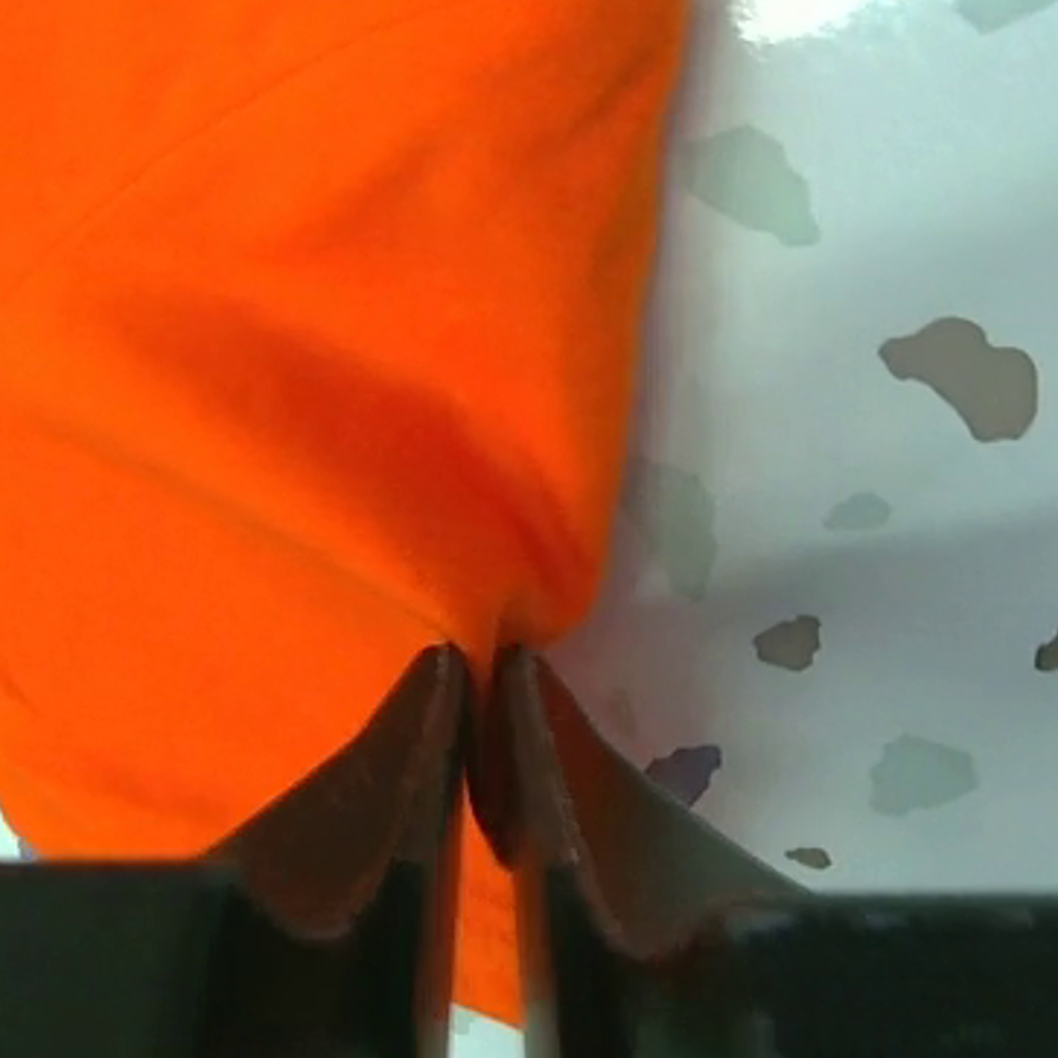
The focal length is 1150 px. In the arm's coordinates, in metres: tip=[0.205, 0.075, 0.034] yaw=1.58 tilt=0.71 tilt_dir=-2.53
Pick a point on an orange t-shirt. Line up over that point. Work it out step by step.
Orange t-shirt: pixel (97, 231)
Where the gripper would land: (535, 621)
Gap right in the image ≈ -0.077 m
Gap up in the image ≈ 0.052 m
Image right, in the arm's axes = (cos(yaw), sin(yaw)) = (cos(1.58), sin(1.58)) = (-0.009, 1.000)
Image up, in the arm's axes = (-sin(yaw), cos(yaw)) = (-1.000, -0.009)
Move = gap right × image right + gap up × image up = -0.077 × (-0.009, 1.000) + 0.052 × (-1.000, -0.009) = (-0.051, -0.077) m
New position = tip + move = (0.205, 0.075) + (-0.051, -0.077) = (0.154, -0.002) m
Distance to move = √((-0.051)² + (-0.077)²) = 0.092 m
Lined up before moving (within 0.02 m)? 0.092 ≥ 0.02, so no
